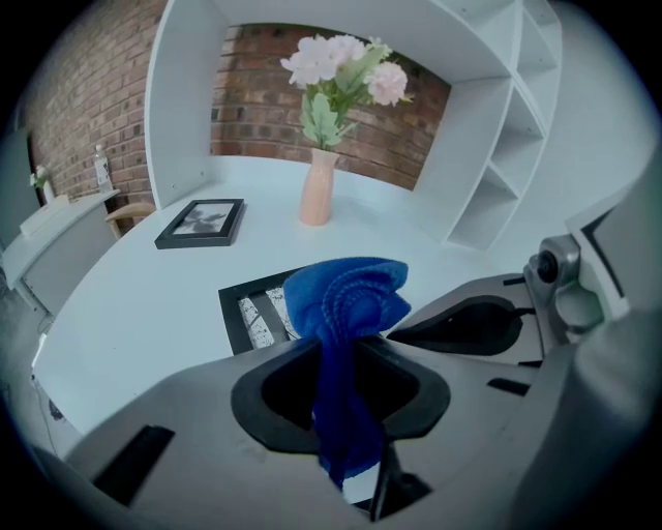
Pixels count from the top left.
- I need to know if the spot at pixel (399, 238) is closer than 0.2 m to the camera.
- no
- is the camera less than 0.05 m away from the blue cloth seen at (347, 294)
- no
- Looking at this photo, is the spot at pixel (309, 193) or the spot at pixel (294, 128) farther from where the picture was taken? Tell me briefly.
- The spot at pixel (294, 128) is further away.
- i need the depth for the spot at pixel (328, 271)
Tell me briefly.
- The camera is 0.110 m from the spot at pixel (328, 271).
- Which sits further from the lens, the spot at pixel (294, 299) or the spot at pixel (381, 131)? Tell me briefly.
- I'd go with the spot at pixel (381, 131).
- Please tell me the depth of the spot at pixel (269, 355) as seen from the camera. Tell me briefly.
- Maybe 0.074 m.
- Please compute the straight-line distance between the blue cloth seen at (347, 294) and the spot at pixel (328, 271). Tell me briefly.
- About 0.021 m, straight-line.
